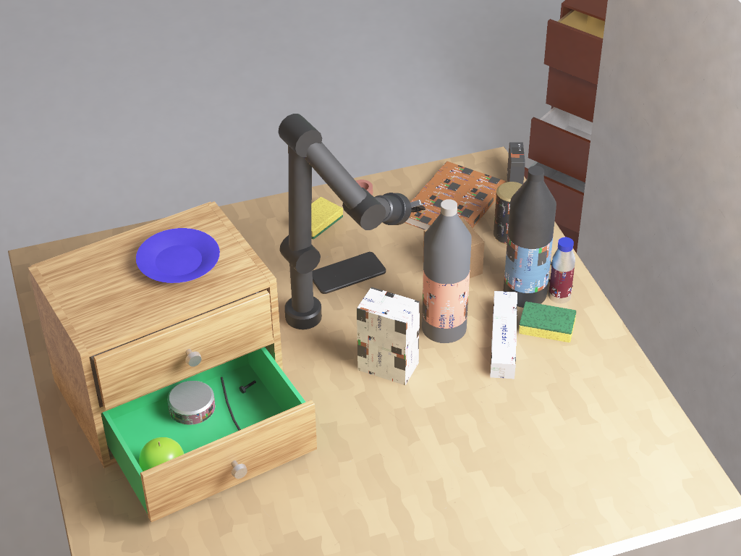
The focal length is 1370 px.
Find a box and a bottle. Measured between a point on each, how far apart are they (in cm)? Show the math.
Box: at (388, 335), depth ≈ 251.8 cm
Bottle: at (562, 271), depth ≈ 269.4 cm
Offset across the image ≈ 36.4 cm
Depth offset = 269.4 - 251.8 = 17.6 cm
Distance = sqrt(offset across the image^2 + depth offset^2) = sqrt(36.4^2 + 17.6^2) = 40.4 cm
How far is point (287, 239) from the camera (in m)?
2.604
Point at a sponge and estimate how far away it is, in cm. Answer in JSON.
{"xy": [324, 216], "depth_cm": 292.2}
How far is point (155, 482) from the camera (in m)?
2.277
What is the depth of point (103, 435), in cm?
239.2
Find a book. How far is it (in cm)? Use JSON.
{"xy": [458, 188], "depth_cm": 299.8}
